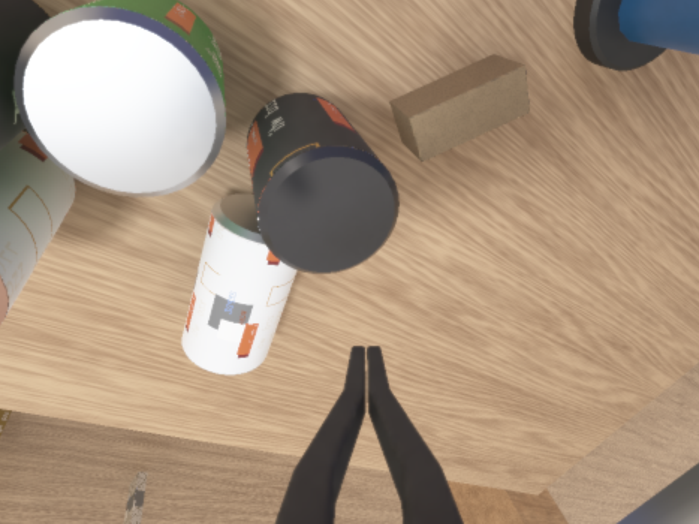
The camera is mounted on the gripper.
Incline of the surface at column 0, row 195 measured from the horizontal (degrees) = 90
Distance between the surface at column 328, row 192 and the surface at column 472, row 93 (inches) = 5.1
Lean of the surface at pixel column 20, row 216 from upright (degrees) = 0
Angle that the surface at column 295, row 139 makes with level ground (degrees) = 90
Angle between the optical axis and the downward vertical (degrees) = 37
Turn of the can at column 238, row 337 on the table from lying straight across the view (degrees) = 69
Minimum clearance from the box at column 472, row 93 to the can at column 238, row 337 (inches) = 3.6
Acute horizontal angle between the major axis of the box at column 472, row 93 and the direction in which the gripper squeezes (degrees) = 19
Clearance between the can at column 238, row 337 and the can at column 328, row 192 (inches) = 0.2
